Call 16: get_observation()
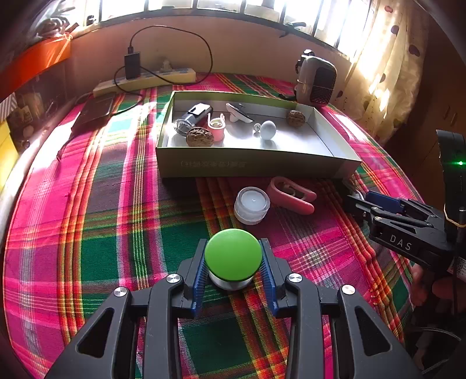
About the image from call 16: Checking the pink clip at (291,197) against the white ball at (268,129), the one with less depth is the pink clip.
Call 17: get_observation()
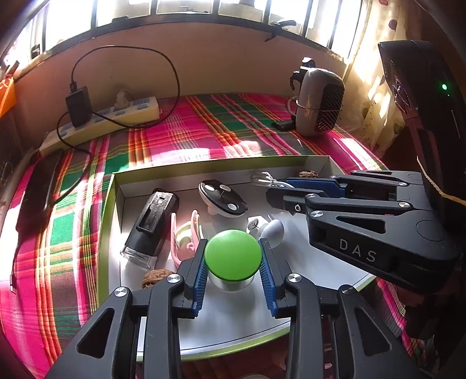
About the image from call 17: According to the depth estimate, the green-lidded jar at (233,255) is 0.098 metres from the camera.
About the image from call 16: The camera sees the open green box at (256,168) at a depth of 0.172 metres.
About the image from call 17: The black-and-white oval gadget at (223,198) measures 0.030 metres across.
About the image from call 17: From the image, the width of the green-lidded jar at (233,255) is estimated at 0.033 metres.
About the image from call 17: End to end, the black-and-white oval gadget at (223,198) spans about 0.045 metres.
